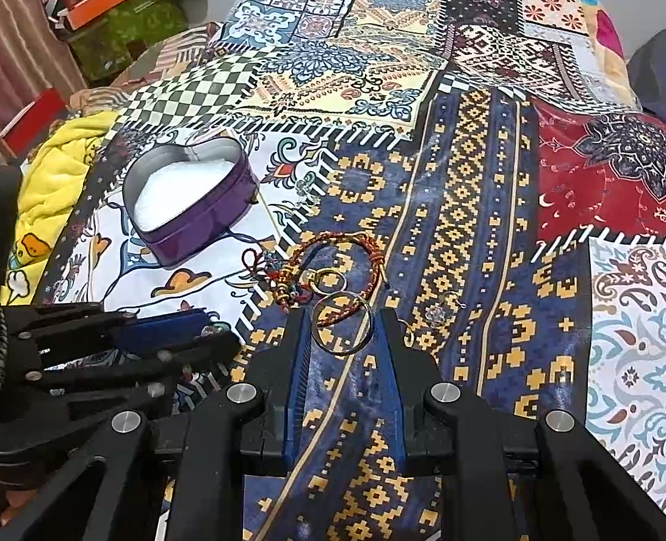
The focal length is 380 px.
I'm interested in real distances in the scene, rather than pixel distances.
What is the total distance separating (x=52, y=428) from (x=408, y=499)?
0.137 metres

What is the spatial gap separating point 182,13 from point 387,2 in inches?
56.96

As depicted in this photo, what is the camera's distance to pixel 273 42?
21.31 inches

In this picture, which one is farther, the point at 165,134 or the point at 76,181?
the point at 76,181

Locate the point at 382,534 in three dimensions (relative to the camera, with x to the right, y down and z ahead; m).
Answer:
(0.020, 0.109, 0.126)

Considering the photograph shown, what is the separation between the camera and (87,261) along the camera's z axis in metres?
0.252

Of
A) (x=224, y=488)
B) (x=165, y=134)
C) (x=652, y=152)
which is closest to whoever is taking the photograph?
(x=224, y=488)

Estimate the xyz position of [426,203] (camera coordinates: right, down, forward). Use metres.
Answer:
(0.063, -0.045, 0.245)

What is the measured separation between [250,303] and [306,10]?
604 mm

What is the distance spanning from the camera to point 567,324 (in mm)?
139

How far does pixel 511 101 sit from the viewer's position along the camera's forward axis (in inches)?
9.93

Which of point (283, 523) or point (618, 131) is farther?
point (618, 131)

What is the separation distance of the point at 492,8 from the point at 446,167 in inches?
19.33

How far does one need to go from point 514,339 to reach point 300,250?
0.136m

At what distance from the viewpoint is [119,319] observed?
18.0 centimetres

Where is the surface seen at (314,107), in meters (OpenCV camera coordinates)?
(-0.016, -0.131, 0.285)

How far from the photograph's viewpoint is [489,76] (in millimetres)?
417

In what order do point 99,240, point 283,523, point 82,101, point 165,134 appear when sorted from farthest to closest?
point 82,101 > point 165,134 > point 99,240 > point 283,523

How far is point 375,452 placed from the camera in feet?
0.515

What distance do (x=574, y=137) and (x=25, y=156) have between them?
1.333 m

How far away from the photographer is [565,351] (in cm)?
13.3

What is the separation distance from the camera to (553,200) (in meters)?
0.210

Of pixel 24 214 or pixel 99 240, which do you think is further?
pixel 24 214
